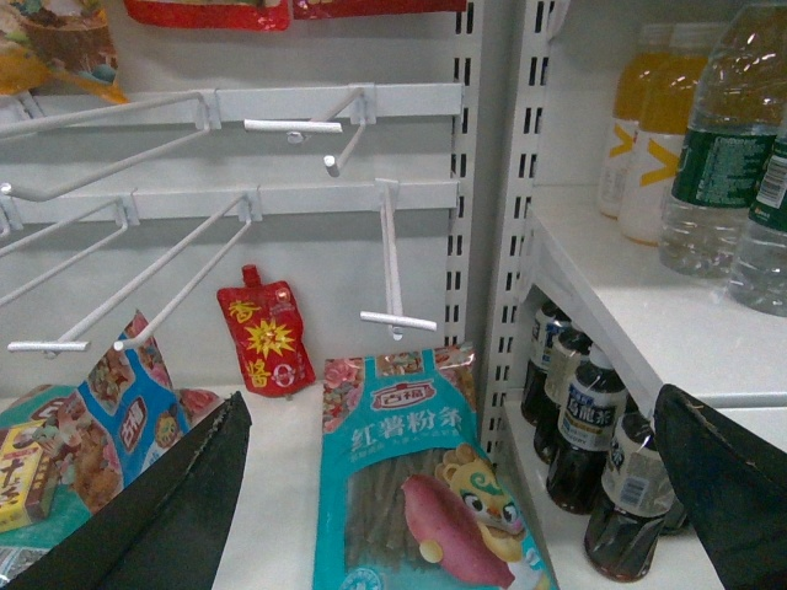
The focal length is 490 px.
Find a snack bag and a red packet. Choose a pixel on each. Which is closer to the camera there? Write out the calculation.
Snack bag: at (419, 515), depth ≈ 42.9 cm
Red packet: at (261, 312), depth ≈ 60.6 cm
Comparison: 42.9 < 60.6
Closer to the camera: snack bag
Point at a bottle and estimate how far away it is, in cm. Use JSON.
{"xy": [742, 91], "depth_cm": 33.5}
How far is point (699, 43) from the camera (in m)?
0.384
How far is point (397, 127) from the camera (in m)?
0.511
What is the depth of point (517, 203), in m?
0.578
